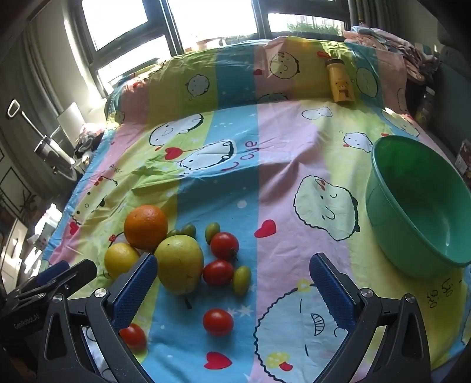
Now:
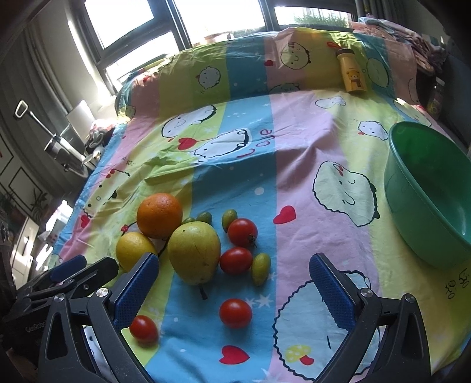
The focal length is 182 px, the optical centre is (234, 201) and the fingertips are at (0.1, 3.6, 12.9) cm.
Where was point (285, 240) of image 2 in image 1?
[265, 254]
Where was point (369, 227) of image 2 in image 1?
[348, 241]
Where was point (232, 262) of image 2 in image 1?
[214, 274]
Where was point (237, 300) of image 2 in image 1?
[219, 310]
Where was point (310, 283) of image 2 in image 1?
[288, 295]
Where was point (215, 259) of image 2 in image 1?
[199, 271]
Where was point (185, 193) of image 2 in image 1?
[170, 205]
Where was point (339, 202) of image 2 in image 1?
[318, 218]
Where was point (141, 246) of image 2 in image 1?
[128, 257]
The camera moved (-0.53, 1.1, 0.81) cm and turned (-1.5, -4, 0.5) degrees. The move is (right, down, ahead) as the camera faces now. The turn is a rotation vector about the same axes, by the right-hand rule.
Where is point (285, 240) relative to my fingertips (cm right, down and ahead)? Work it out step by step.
Match in image 1: (265, 254)
Lens distortion: small
Without the rotation = (265, 254) rotated by (1.5, 4, -0.5) degrees = (278, 249)
Disparity in y = 249 - 240 = 9 px, too small to triangulate
Depth by eye ≈ 18.1 cm
Right of the camera ≈ 5.3 cm
Down from the camera ≈ 4.1 cm
From the fingertips = (right, down, depth) - fingertips = (5.3, 4.1, 18.1) - (0.1, 3.6, 12.9) = (5.2, 0.5, 5.2) cm
Between the fingers? no
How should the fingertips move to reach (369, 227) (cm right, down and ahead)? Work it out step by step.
Match in image 1: (348, 241)
Lens distortion: too large to triangulate
Depth by eye ≈ 15.6 cm
Right of the camera ≈ 14.6 cm
Down from the camera ≈ 2.8 cm
From the fingertips = (right, down, depth) - fingertips = (14.6, 2.8, 15.6) - (0.1, 3.6, 12.9) = (14.5, -0.8, 2.7) cm
Between the fingers? no
